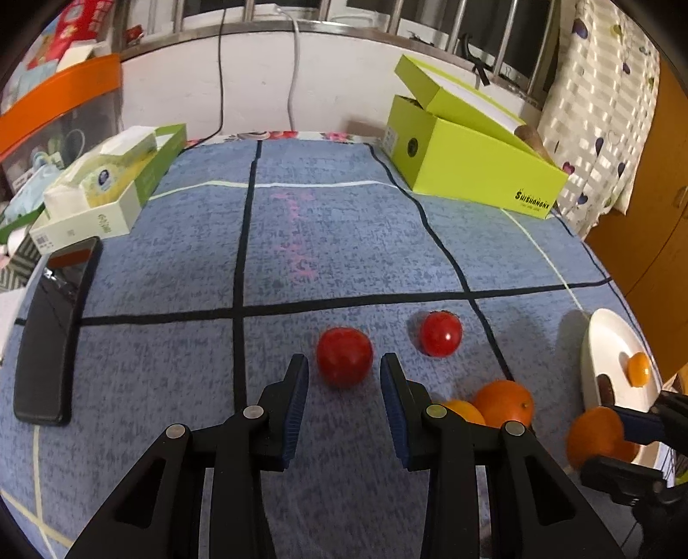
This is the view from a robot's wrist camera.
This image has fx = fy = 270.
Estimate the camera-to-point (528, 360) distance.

0.155 metres

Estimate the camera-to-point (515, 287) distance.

0.204 metres

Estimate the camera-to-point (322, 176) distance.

0.268 metres

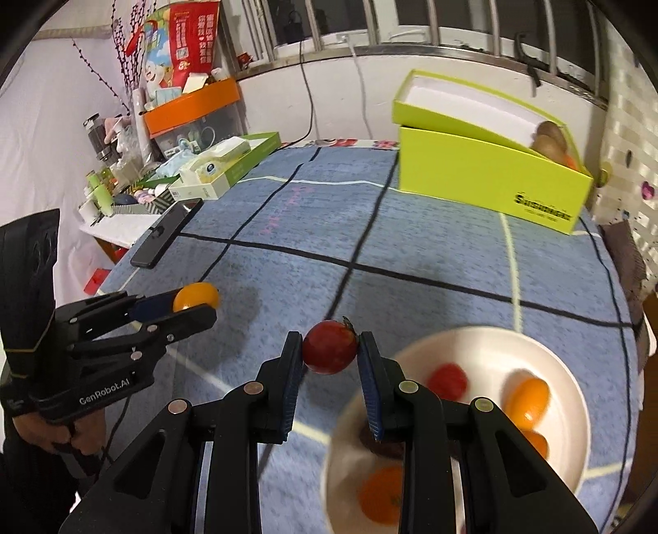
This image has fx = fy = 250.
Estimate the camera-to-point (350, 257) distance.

0.256 metres

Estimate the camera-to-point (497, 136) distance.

0.206 metres

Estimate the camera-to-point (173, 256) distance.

0.317 metres

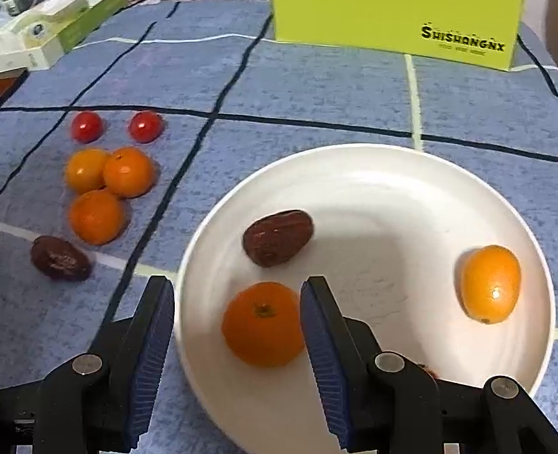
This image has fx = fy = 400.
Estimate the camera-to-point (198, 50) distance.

0.406 metres

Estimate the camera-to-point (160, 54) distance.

0.410 metres

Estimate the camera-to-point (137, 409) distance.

0.072 metres

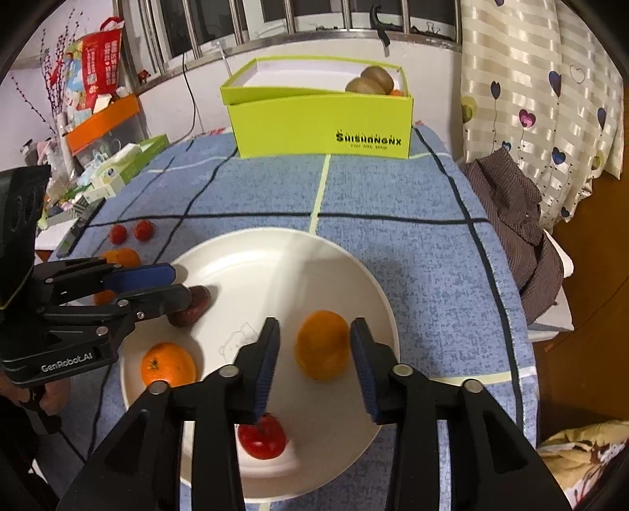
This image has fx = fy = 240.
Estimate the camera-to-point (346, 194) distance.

0.259 metres

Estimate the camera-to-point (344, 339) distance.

0.124 metres

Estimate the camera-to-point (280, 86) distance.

0.261 metres

